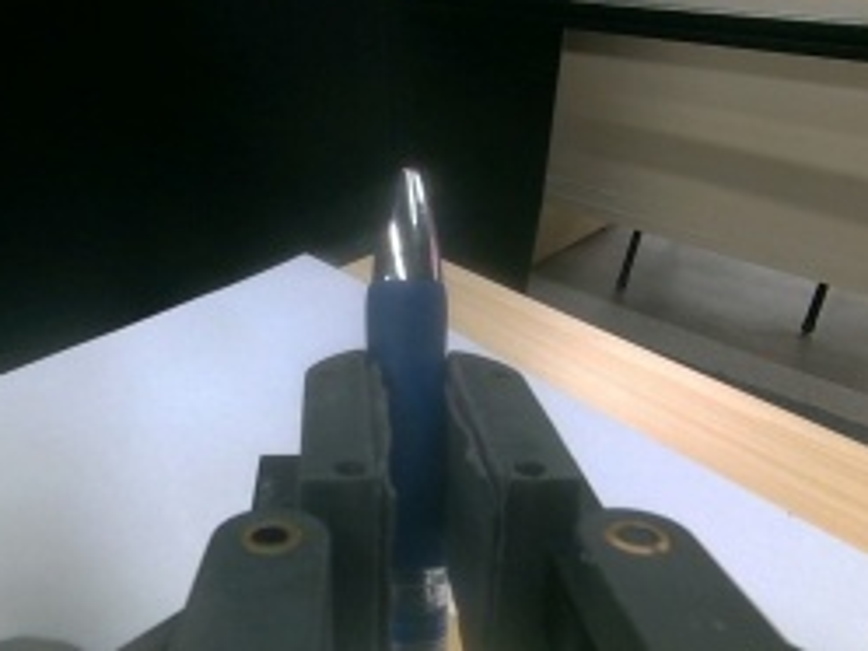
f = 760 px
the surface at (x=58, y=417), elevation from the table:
0 mm.
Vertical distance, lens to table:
271 mm.
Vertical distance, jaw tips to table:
201 mm.
